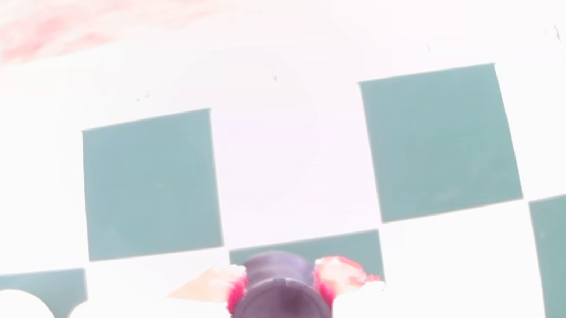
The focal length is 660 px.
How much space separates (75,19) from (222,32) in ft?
0.15

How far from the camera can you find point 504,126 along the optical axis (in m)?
0.16

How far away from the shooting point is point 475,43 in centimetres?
16.3

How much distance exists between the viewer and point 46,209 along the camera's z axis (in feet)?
0.55

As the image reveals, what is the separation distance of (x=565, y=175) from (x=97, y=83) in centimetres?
12.6

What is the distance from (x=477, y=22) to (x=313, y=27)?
0.04 m

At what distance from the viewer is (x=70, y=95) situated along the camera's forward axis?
17.4 centimetres

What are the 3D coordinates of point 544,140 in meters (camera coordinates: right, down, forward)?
(0.066, -0.004, 0.154)

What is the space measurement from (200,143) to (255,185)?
1.8cm

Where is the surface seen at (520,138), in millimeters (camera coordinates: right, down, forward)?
(59, -5, 155)

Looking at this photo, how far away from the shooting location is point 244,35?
0.562 feet

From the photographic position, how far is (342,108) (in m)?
0.16

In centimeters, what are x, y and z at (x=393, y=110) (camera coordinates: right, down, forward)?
(2.7, -1.2, 16.1)

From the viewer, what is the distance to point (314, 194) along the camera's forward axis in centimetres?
15.8

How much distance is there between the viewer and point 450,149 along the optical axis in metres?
0.16

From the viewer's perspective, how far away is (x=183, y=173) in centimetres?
16.4

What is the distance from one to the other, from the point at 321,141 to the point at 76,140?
0.215 ft

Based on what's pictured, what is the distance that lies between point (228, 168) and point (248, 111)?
0.02 m
